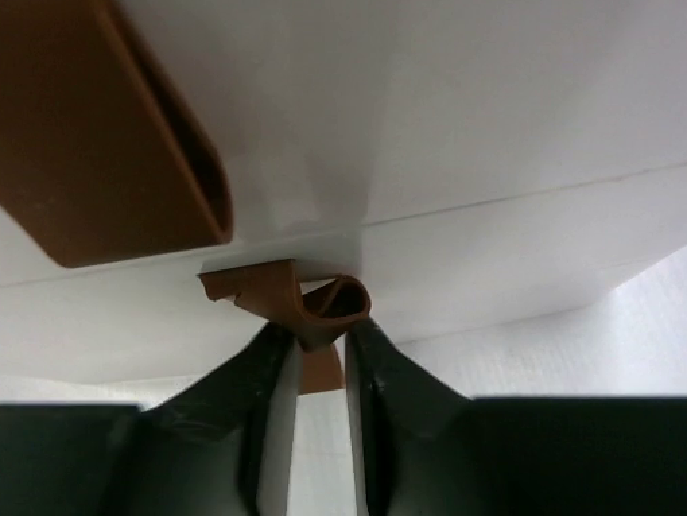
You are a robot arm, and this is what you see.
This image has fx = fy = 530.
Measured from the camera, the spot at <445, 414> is 7.4 cm away.
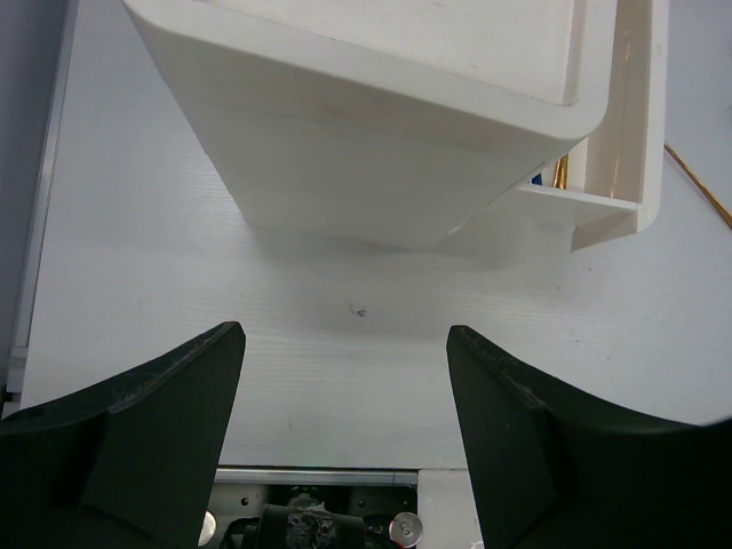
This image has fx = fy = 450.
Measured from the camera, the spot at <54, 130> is 40.4 cm away.
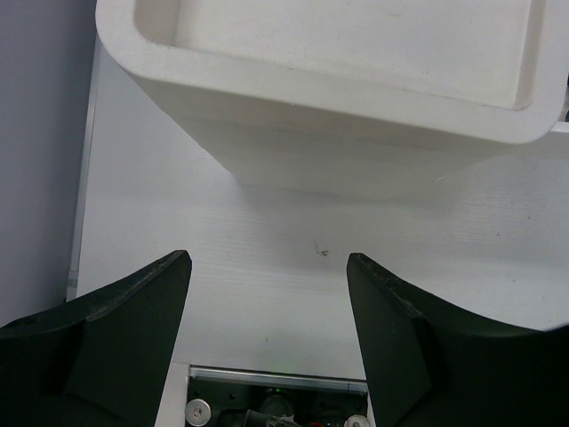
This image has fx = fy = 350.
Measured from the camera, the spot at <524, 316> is 37.7 cm away.
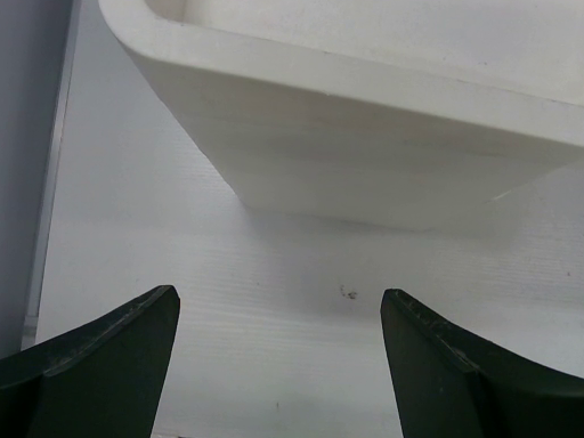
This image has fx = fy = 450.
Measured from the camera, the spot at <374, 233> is 39.9 cm away.
